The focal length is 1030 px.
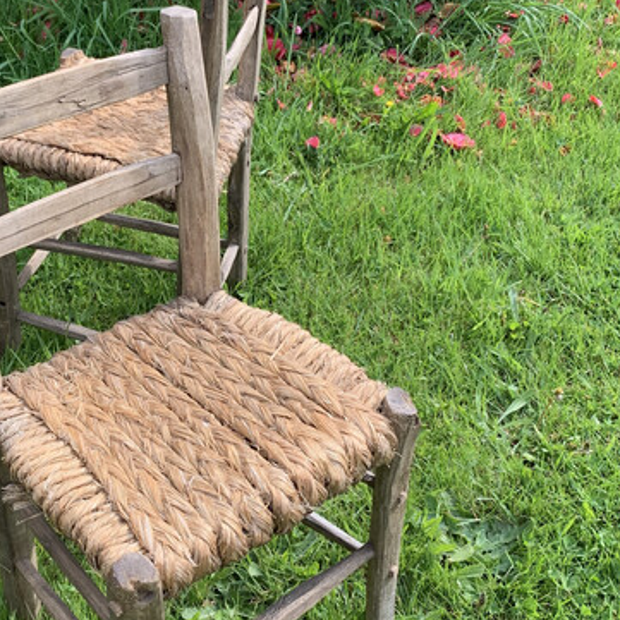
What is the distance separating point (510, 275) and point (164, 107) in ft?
3.35

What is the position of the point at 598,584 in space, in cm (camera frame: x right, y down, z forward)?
(55, 52, 208)

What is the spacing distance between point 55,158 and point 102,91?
2.02 ft

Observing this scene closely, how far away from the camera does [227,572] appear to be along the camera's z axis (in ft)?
6.65

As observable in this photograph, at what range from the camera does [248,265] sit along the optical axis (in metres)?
2.71

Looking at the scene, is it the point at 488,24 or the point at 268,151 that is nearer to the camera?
the point at 268,151

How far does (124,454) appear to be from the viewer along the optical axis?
1.51 m

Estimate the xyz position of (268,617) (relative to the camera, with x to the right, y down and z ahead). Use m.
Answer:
(-0.07, 0.49, 1.68)

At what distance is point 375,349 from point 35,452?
114 centimetres

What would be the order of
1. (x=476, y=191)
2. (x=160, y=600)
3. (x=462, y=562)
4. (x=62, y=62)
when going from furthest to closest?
(x=476, y=191) → (x=62, y=62) → (x=462, y=562) → (x=160, y=600)

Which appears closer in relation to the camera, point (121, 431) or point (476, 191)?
point (121, 431)

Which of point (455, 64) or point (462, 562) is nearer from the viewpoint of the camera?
point (462, 562)

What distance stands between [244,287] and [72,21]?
3.76ft

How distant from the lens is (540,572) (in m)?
2.08

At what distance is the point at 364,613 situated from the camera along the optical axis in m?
1.96

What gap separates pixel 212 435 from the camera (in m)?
1.55

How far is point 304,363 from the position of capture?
1.69 meters

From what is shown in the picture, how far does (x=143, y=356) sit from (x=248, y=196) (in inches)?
39.7

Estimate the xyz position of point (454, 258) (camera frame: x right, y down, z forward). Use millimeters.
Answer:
(369, -135, 2736)

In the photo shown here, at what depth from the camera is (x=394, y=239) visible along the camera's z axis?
2.80 m

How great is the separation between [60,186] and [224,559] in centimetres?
157

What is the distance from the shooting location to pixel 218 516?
1444mm

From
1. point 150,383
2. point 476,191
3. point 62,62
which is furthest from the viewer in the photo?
point 476,191
